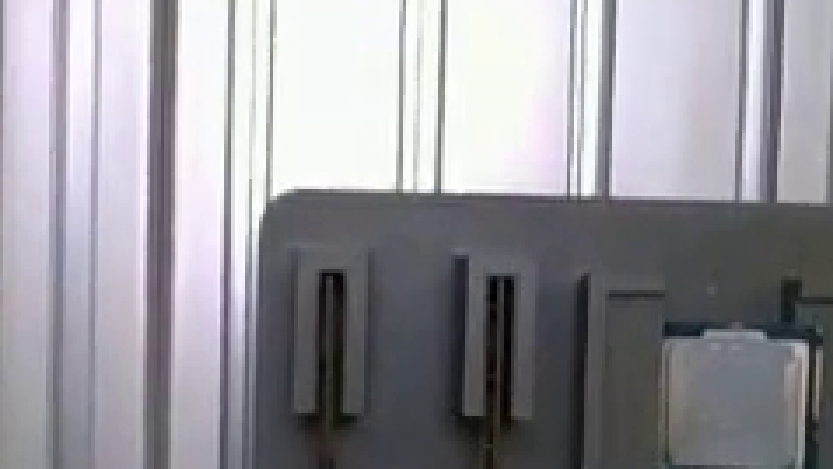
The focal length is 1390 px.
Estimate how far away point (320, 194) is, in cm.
31.0
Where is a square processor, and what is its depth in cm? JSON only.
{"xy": [733, 383], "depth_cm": 30.6}
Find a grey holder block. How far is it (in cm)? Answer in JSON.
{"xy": [624, 306], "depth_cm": 30.5}
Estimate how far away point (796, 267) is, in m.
0.313
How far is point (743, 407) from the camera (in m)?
0.306
